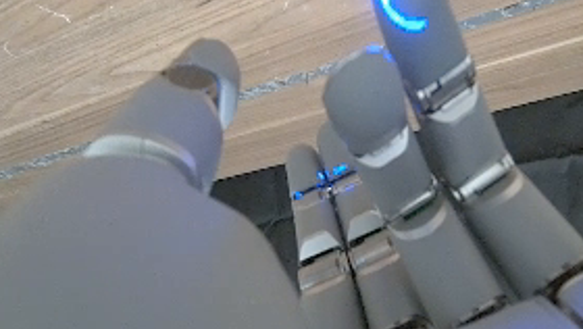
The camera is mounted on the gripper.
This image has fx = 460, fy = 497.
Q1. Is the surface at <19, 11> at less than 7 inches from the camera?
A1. nope

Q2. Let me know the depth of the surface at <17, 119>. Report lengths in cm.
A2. The camera is 43.8 centimeters from the surface at <17, 119>.

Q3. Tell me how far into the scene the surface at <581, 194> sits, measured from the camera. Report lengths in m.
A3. Its depth is about 0.512 meters.

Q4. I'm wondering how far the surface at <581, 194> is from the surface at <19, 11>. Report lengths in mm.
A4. roughly 552 millimeters

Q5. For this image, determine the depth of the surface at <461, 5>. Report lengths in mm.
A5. 324 millimeters.

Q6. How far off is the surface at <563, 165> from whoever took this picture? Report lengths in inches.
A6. Looks like 20.7 inches.

